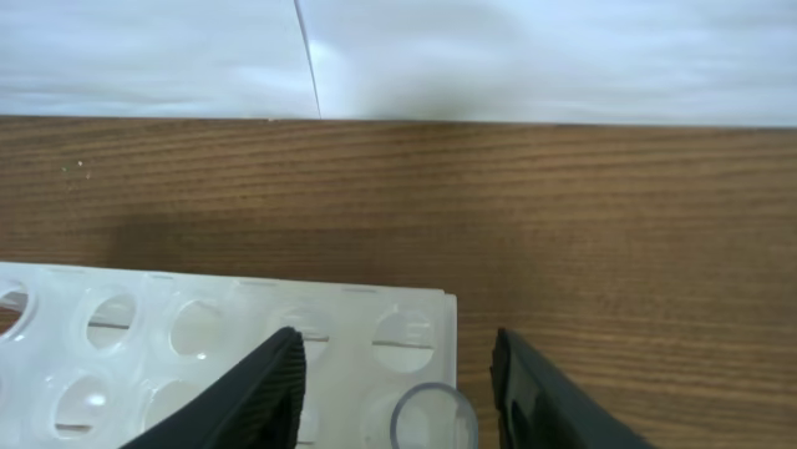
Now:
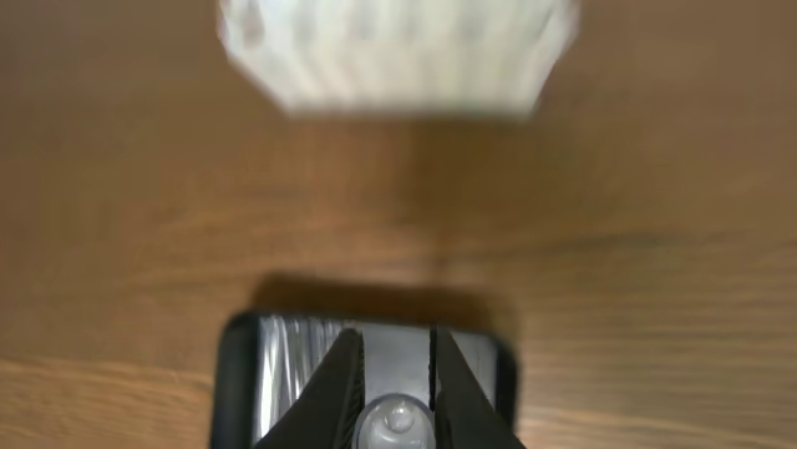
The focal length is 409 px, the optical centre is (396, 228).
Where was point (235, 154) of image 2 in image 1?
out of view
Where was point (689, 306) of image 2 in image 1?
out of view
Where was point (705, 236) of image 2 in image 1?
out of view
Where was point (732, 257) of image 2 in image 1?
out of view
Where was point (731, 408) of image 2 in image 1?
out of view
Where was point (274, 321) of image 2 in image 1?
out of view
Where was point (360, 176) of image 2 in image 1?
out of view
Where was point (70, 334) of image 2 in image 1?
out of view
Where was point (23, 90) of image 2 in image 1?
out of view
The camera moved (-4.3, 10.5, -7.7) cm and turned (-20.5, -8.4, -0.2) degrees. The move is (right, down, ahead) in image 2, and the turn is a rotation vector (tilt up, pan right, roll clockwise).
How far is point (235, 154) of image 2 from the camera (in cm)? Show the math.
In image 1: out of view, so can't triangulate
Depth by eye ≈ 31.0 cm
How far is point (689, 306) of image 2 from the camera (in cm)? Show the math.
In image 1: out of view, so can't triangulate
Depth by eye ≈ 26.1 cm
